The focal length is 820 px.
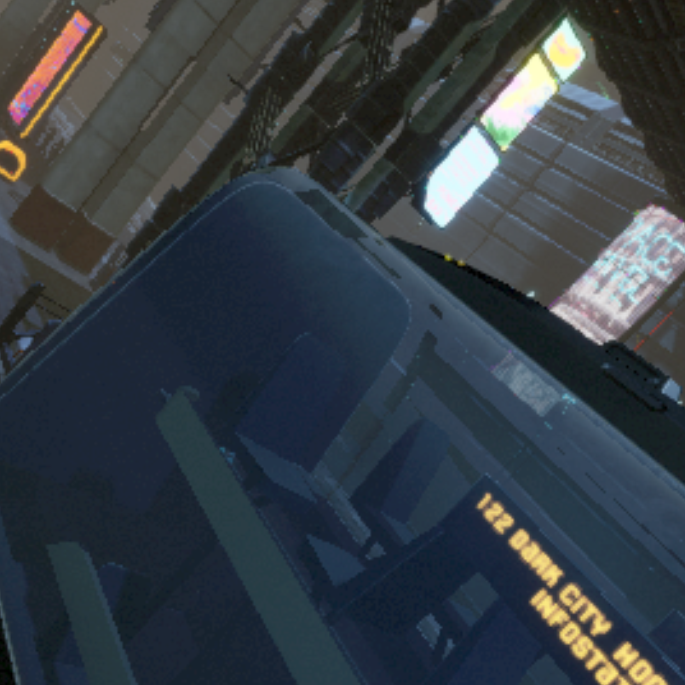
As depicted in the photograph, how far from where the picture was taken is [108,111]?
19089 mm

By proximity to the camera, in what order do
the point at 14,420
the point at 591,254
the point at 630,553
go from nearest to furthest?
the point at 14,420, the point at 630,553, the point at 591,254

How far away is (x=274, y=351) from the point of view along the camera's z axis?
19.8 ft

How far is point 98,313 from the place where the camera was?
5.21m

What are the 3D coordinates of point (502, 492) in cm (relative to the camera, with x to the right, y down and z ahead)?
(56, 55, 290)

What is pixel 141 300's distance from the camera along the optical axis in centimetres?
531

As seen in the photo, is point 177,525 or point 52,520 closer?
point 52,520

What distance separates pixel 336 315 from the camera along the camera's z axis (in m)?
6.14

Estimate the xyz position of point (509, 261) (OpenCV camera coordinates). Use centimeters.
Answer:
(527, -237, 2691)

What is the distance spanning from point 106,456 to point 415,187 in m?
7.60

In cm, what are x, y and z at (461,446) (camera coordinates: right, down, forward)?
(349, 323, 2438)

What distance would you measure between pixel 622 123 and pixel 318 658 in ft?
87.8

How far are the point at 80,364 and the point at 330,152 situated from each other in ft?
21.7

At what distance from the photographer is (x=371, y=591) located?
3442 millimetres

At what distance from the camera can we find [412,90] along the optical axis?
11323mm

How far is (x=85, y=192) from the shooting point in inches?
774

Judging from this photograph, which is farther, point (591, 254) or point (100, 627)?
point (591, 254)

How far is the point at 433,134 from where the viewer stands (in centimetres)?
1182

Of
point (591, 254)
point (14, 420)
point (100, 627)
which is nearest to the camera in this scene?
point (100, 627)

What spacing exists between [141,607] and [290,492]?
4.81 feet

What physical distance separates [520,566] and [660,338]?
68.9ft

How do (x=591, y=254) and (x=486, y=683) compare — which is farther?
(x=591, y=254)

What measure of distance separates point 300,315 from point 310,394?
55.3 inches
